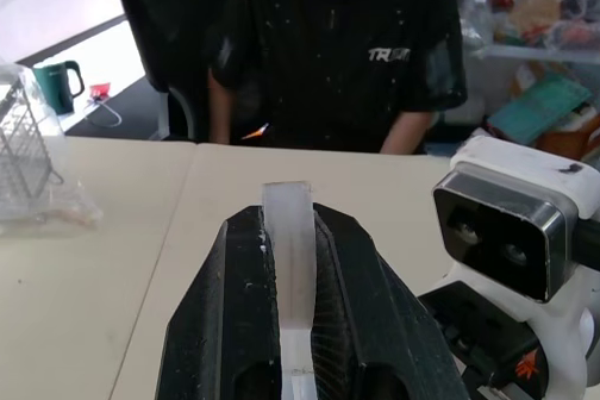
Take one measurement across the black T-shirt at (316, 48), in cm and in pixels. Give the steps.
Real size ~ 46.8 cm
Opposite edges: (215, 57), (461, 37)
Size in the image = sqrt((461 - 215)**2 + (57 - 37)**2) = 247 px
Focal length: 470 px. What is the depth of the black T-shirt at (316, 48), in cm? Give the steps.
Depth = focal length * real size / size in the image = 470 * 46.8 / 247 = 89.1 cm
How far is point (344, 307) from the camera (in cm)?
6.5
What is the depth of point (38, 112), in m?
0.447
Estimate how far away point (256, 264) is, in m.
0.076
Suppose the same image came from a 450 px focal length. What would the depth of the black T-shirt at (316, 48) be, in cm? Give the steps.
Depth = focal length * real size / size in the image = 450 * 46.8 / 247 = 85.3 cm
